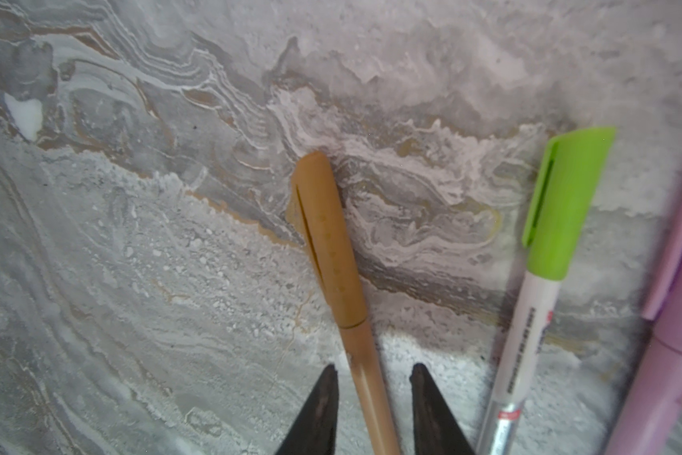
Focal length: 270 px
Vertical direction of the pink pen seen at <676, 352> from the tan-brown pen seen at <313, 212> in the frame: down
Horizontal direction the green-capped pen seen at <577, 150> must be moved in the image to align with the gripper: left.
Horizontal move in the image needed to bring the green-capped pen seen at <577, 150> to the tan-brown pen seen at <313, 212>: left.
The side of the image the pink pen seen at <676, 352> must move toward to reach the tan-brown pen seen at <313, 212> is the left.
